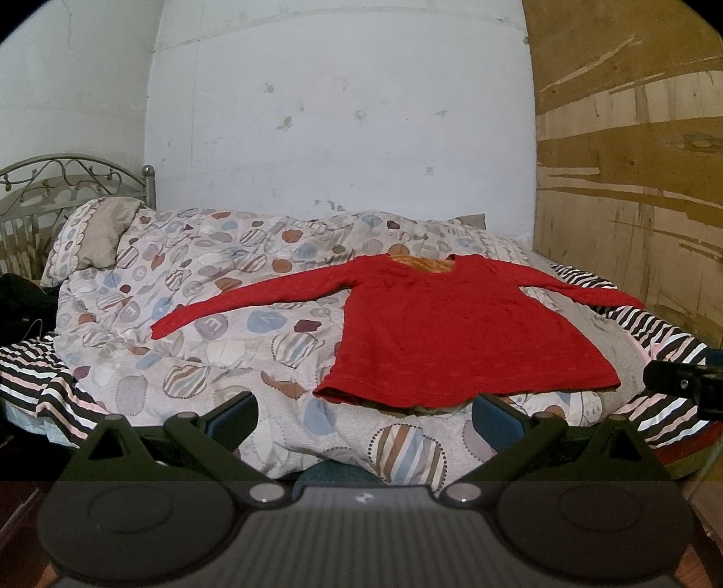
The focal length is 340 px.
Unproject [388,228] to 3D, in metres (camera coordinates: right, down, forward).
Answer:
(0.064, -0.243, 0.935)

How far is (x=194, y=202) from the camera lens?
5.606 feet

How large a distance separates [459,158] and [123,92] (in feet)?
6.483

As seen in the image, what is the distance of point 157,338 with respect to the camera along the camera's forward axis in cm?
51.6

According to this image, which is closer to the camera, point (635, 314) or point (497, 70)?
point (635, 314)

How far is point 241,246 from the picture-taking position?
0.869 meters

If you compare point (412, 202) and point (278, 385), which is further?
point (412, 202)

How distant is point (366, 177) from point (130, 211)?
3.759ft

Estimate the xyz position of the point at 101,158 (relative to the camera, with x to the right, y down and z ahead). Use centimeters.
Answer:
(-137.9, -80.7, 119.5)

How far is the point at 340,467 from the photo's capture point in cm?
30.3

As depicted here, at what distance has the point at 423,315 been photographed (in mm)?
514

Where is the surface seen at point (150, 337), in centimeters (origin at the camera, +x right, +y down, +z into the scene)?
(-40.4, 4.4, 53.4)

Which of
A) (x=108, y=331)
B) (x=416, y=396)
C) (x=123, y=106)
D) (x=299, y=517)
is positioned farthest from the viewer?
(x=123, y=106)

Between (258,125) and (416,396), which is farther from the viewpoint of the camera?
(258,125)

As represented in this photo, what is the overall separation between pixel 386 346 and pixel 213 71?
1982mm

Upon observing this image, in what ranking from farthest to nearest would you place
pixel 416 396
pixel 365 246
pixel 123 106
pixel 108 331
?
pixel 123 106 → pixel 365 246 → pixel 108 331 → pixel 416 396

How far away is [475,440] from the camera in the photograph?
0.973 feet

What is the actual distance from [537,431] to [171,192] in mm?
2164

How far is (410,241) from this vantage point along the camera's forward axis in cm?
88.2

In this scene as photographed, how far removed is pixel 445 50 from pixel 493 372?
1800 mm

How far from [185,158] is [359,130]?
1033mm

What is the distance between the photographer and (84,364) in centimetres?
42.5

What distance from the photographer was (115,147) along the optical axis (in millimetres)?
1292
